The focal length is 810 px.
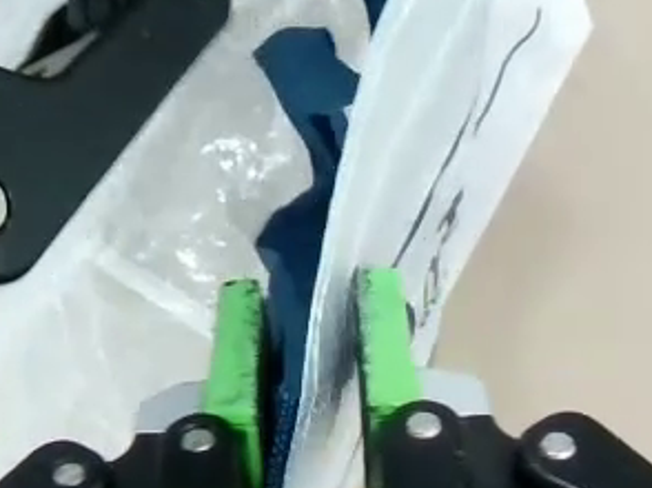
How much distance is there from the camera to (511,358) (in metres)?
0.389

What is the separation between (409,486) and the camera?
9.8 cm

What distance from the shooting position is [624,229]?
38.3 centimetres

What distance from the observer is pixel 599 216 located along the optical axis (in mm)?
385

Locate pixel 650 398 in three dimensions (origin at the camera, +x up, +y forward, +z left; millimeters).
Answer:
(-80, 380, -164)

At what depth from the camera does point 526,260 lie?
0.388m

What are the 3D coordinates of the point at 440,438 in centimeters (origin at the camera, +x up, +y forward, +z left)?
(-2.6, 10.7, -1.6)

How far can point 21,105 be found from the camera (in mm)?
91

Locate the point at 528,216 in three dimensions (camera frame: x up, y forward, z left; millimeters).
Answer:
(12, 387, -100)

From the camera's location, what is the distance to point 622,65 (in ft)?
1.256

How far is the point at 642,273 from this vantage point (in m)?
0.382

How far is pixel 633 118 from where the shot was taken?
1.255 feet
